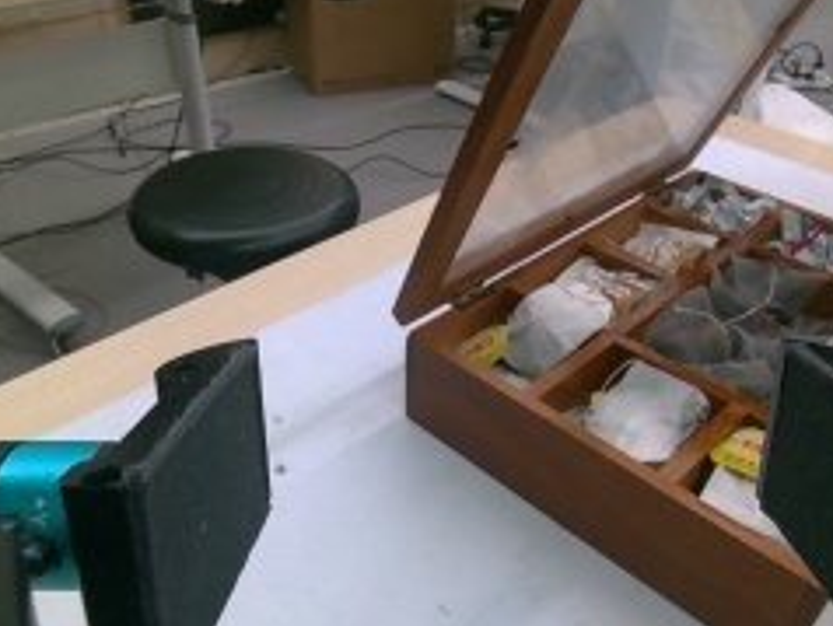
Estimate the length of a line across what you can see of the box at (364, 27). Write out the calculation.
Actual span ≈ 55.5 cm
Endpoints: (288, 27), (453, 27)
Span in the image = 453 − 288 = 165 px
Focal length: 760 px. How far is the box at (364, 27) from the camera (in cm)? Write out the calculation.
Depth = focal length × actual span ÷ span in the image = 760 × 55.5 ÷ 165 = 255.6 cm
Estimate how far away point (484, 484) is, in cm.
33.8
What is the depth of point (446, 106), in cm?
252.0
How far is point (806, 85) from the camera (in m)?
2.798
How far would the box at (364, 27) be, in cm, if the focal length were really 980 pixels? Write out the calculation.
Depth = focal length × actual span ÷ span in the image = 980 × 55.5 ÷ 165 = 329.6 cm
